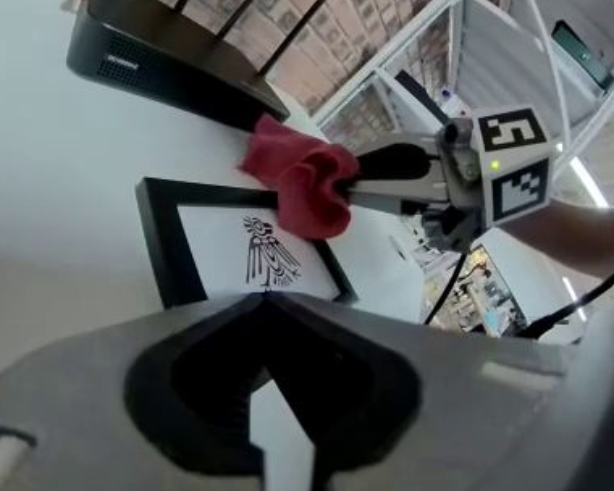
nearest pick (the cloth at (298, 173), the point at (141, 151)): point at (141, 151)
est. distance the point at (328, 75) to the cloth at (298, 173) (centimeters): 64.7
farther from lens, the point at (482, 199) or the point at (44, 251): point at (482, 199)
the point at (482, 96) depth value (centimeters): 103.1
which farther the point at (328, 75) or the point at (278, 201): point at (328, 75)
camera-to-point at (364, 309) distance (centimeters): 25.2
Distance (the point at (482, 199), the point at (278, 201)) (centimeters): 17.1
